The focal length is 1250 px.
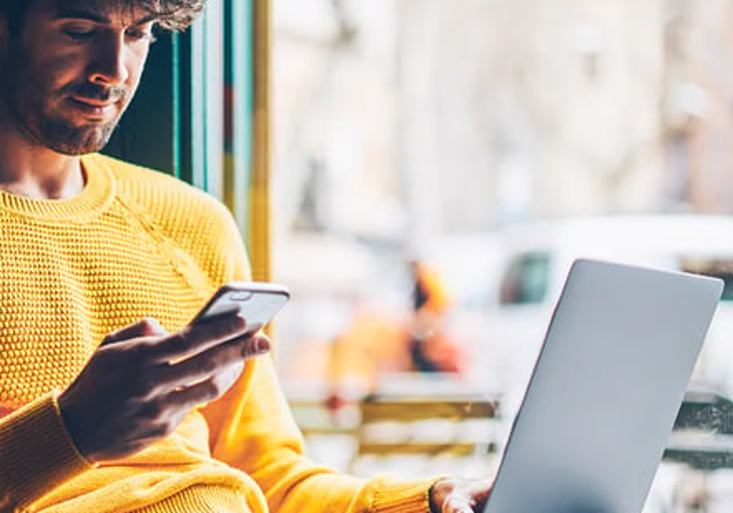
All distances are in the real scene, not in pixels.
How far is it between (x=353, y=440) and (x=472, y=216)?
886cm

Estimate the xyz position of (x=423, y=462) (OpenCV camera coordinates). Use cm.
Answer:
(12, 45, 276)

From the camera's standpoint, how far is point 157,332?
101cm

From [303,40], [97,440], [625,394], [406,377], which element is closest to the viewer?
[97,440]

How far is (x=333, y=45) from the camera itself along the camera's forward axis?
27.6 ft

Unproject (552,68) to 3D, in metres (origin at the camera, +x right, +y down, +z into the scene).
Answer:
(1.65, -1.67, 11.24)

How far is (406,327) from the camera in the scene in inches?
214

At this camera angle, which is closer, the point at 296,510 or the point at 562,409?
the point at 562,409

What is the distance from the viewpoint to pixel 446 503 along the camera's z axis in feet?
4.21

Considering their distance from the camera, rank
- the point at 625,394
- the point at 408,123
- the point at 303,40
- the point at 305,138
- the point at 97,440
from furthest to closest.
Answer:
the point at 408,123
the point at 305,138
the point at 303,40
the point at 625,394
the point at 97,440

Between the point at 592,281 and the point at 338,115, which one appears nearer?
the point at 592,281

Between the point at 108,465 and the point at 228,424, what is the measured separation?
23 centimetres

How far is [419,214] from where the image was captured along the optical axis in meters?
11.8

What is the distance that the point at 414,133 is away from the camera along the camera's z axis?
11.9 metres

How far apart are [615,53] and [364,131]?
220cm

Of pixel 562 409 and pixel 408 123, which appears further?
pixel 408 123

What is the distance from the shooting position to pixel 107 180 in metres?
1.41

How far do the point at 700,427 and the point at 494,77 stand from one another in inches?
359

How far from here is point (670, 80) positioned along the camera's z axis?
10.0 meters

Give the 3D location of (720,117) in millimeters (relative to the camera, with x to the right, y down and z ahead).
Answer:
(2854, -1126, 10311)

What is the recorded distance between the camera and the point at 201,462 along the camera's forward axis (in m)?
1.30

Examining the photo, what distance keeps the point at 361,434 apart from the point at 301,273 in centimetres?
680

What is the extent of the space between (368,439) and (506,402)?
99 centimetres
